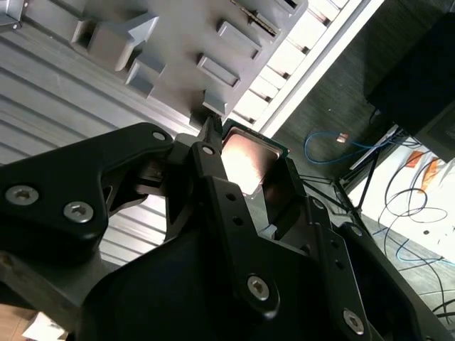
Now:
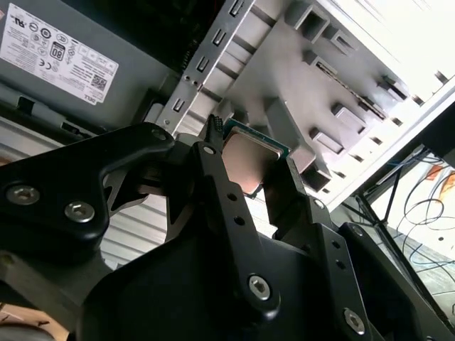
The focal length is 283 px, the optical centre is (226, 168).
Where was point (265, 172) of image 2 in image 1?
moved
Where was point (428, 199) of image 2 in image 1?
[409, 189]
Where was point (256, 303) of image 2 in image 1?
on the gripper
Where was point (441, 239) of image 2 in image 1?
[426, 232]
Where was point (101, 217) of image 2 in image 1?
on the gripper
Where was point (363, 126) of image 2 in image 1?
[255, 50]
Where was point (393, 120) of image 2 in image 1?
[297, 47]
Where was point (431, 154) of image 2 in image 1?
[410, 137]
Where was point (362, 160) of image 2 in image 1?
[269, 100]
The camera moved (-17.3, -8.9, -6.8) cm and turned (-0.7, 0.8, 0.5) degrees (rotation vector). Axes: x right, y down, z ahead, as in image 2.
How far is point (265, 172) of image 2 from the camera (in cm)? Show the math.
Same point in image 1: it moved, so can't triangulate
Depth ≈ 15.4 cm
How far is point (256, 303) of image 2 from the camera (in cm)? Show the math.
Same point in image 1: it moves with the camera, so can't triangulate
Depth ≈ 6.1 cm
